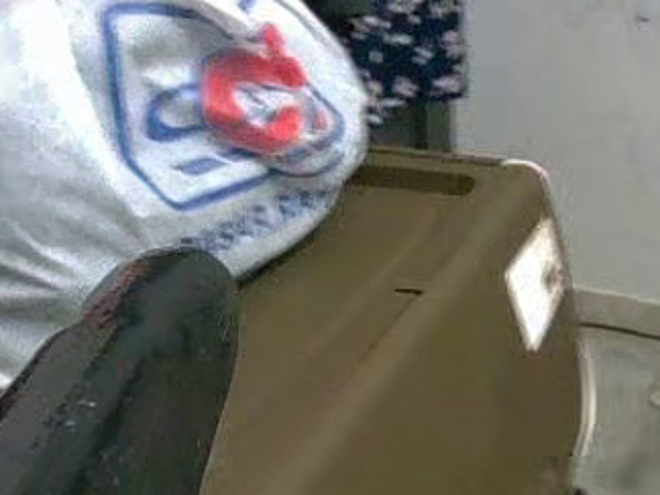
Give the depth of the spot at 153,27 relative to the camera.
37.2 centimeters.
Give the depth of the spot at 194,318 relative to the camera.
8.6 centimeters.
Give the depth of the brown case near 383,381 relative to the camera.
33.4 centimeters.
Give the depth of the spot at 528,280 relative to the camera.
47.5 centimeters.
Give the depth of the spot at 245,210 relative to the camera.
41.3 centimeters.
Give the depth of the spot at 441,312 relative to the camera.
37.9 centimeters.
